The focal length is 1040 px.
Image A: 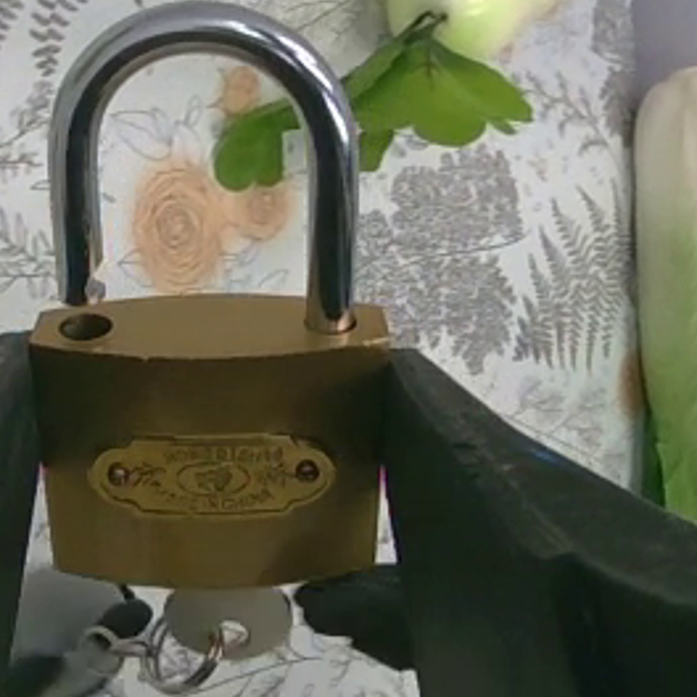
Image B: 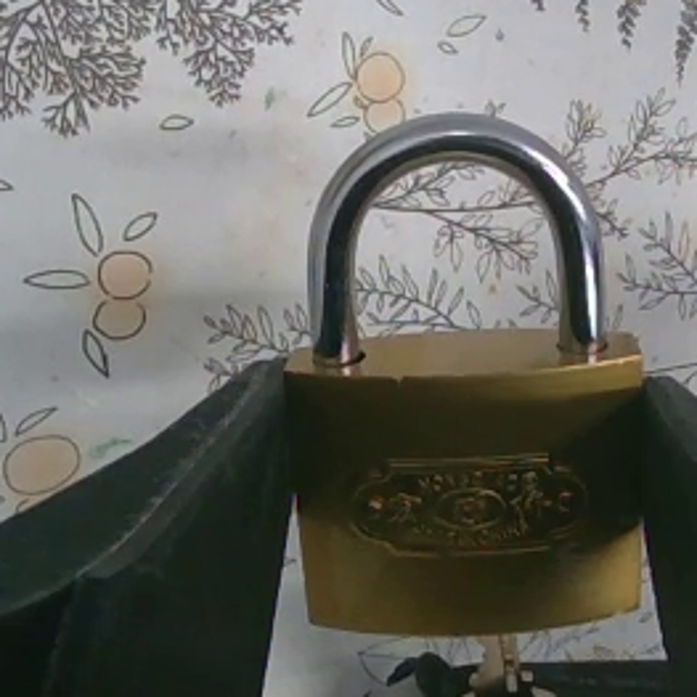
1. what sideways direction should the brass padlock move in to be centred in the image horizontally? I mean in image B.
left
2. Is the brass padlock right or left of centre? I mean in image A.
left
